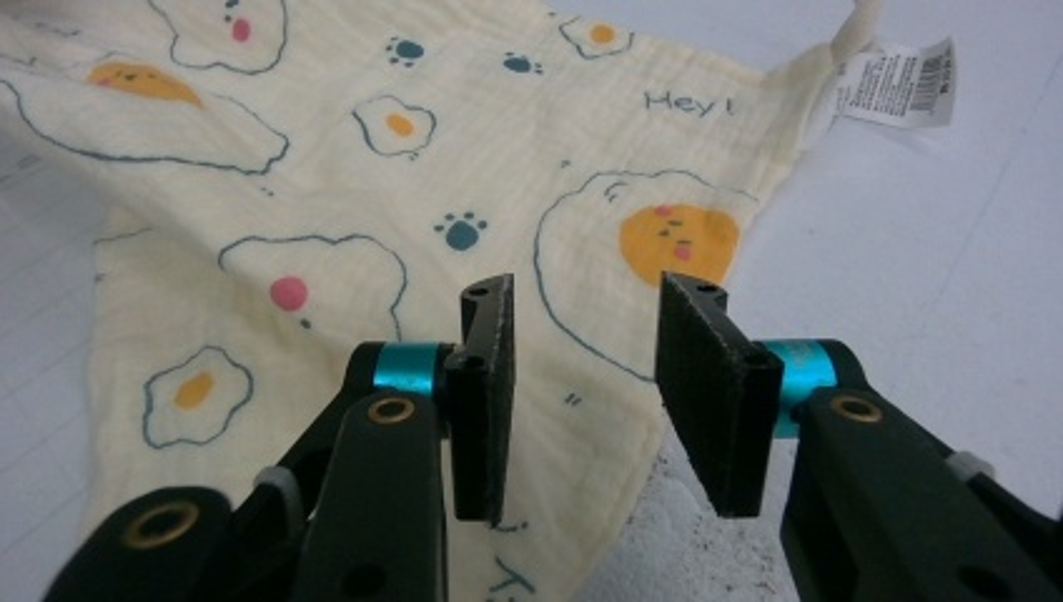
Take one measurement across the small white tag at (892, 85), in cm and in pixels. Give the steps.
Physical span ≈ 4.5 cm
Edges: (836, 90), (953, 81)
Span in the image = √((953 - 836)² + (90 - 81)²) = 117 px
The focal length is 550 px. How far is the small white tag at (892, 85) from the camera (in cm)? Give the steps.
Distance from the camera = focal length × physical span / span in the image = 550 × 4.5 / 117 = 21.2 cm
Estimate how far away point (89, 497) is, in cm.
12.7
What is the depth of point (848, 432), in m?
0.06
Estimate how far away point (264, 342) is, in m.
0.15
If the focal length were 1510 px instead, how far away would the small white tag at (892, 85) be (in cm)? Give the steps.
Distance from the camera = focal length × physical span / span in the image = 1510 × 4.5 / 117 = 58.1 cm
